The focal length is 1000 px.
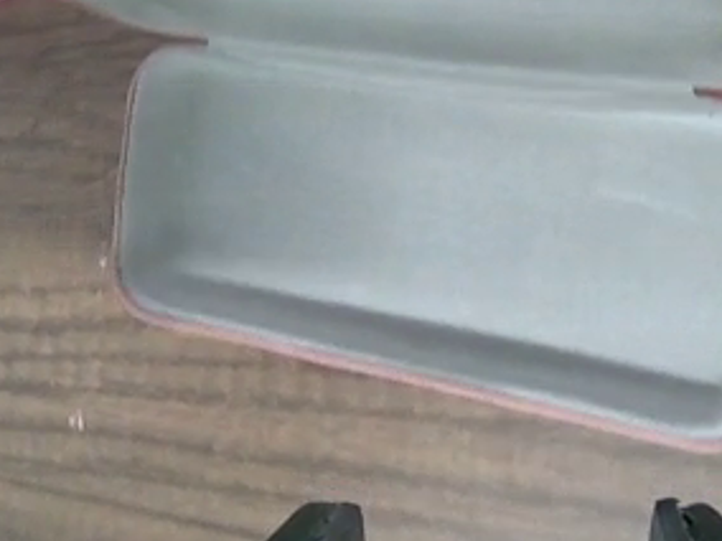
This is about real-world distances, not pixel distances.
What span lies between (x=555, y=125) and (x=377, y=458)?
0.301 ft

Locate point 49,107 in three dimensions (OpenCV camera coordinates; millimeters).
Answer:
(-87, -46, 290)

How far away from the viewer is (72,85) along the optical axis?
28.5 centimetres

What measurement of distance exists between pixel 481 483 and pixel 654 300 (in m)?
0.061

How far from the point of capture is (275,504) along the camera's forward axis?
26.3 cm

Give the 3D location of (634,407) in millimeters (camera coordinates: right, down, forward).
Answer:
(57, 29, 204)

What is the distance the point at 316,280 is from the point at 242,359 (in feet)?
0.103

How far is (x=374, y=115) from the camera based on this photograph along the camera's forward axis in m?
0.237

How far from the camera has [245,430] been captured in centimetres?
26.5

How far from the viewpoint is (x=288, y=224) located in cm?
25.2

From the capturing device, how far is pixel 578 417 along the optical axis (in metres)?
0.210

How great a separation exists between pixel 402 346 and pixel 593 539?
0.061 metres

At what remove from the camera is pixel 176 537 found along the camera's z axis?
0.281 m

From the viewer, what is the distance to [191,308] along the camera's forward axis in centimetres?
26.5

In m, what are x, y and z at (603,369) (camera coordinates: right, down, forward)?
(0.053, 0.021, 0.212)

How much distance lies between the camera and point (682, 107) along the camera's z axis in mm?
197

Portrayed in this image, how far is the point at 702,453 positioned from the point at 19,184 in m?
0.204

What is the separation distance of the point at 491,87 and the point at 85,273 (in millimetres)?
132
